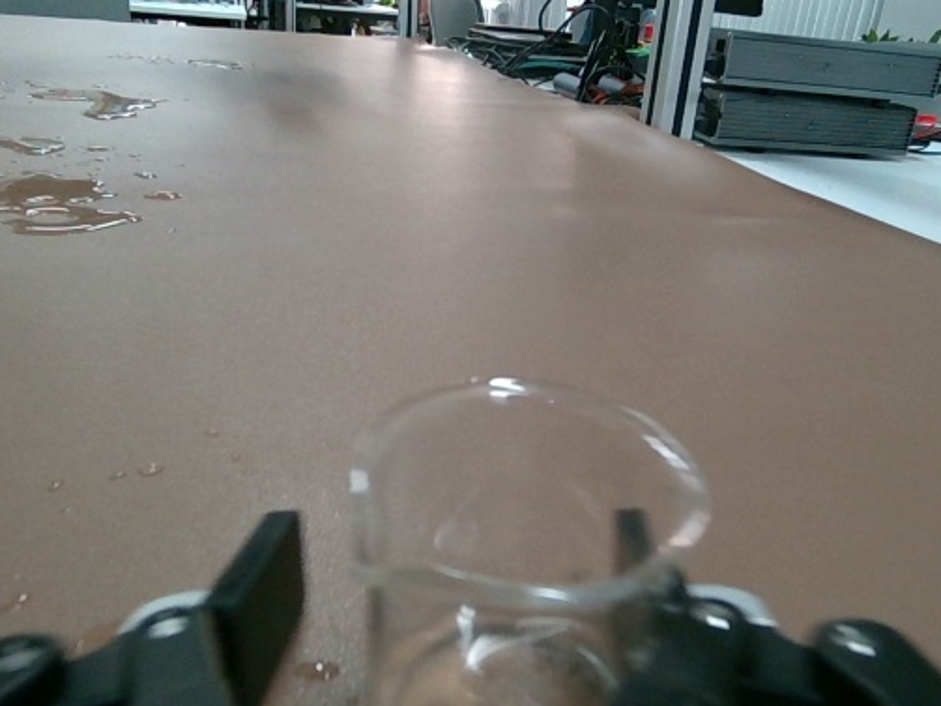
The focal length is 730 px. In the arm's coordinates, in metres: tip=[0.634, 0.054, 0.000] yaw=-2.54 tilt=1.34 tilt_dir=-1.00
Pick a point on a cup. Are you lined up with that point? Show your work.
Cup: at (494, 489)
Where the gripper would land if lowered straight down: (463, 547)
Error right in the picture ≈ 0.007 m
Error up in the picture ≈ 0.023 m
Picture right, in the arm's axes = (cos(yaw), sin(yaw)) = (cos(-2.54), sin(-2.54)) = (-0.824, -0.566)
Picture up, in the arm's axes = (-sin(yaw), cos(yaw)) = (0.566, -0.824)
Move = error right * picture right + error up * picture up = 0.007 * (-0.824, -0.566) + 0.023 * (0.566, -0.824) = (0.007, -0.023) m
New position = tip + move = (0.634, 0.054) + (0.007, -0.023) = (0.641, 0.031) m
Distance to move = sqrt(0.007^2 + (-0.023)^2) = 0.024 m
Lined up (within 0.02 m)? 0.024 >= 0.02, so no
